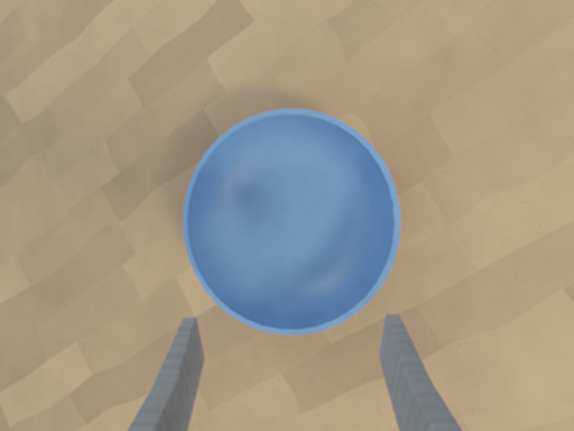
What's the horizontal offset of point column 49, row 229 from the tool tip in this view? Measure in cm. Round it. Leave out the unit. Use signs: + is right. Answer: -19
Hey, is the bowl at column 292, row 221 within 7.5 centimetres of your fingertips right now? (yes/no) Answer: No.
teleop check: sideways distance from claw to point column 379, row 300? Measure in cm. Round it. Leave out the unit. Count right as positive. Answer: +5
